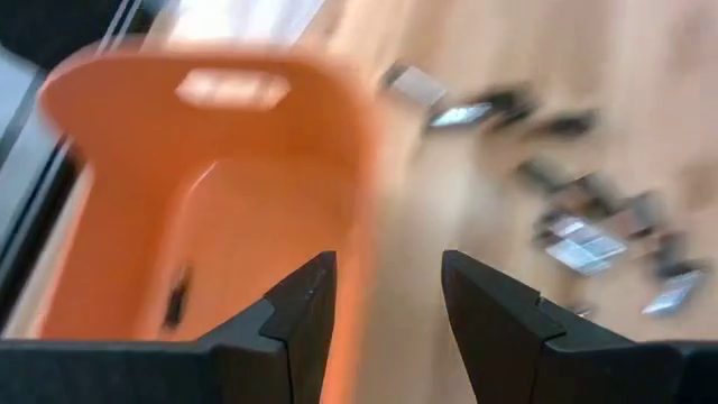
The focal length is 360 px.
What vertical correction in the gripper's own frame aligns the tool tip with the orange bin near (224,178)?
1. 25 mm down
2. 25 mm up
1.
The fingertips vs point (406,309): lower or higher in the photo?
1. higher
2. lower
1.
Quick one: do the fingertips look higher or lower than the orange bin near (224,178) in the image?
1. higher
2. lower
2.
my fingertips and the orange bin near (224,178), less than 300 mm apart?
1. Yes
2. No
1.
